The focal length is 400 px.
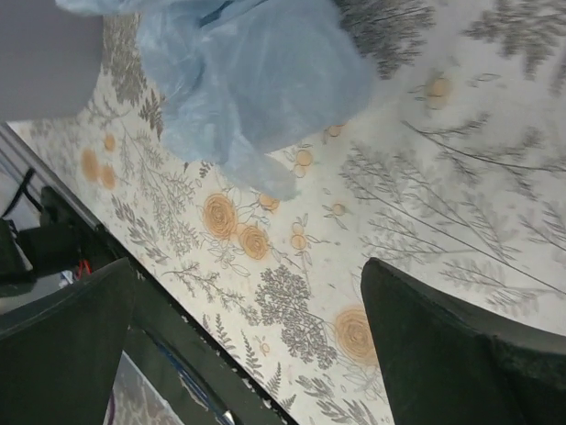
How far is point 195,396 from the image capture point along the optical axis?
39.7 centimetres

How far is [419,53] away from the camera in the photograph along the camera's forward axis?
222 mm

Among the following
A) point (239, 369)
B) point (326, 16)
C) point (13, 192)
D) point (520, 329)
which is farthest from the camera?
point (13, 192)

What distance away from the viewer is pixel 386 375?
0.12 m

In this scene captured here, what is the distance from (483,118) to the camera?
210 mm

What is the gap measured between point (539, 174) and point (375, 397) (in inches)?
6.84

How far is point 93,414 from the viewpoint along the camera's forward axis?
0.10m

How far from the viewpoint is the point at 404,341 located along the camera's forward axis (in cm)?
11.1

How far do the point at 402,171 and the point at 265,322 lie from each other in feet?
0.54

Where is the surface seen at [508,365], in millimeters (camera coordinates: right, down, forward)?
(37, 25, 67)

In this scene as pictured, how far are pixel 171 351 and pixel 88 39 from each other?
329 millimetres

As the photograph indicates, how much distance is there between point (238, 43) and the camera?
177mm

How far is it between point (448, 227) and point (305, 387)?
0.17 meters

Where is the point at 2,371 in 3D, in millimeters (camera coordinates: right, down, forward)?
(-50, 28, 66)

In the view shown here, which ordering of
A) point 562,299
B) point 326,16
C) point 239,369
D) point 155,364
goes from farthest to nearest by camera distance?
point 155,364
point 239,369
point 562,299
point 326,16

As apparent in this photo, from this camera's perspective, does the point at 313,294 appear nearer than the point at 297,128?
No

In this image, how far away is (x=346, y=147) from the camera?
0.26 m

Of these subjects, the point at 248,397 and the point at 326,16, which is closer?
the point at 326,16

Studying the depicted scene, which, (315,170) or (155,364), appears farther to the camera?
(155,364)

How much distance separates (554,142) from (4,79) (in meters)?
0.41

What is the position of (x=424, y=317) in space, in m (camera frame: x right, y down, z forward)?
(0.034, 0.025, 0.099)

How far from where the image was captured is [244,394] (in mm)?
355

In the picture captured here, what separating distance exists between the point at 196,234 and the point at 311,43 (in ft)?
0.72
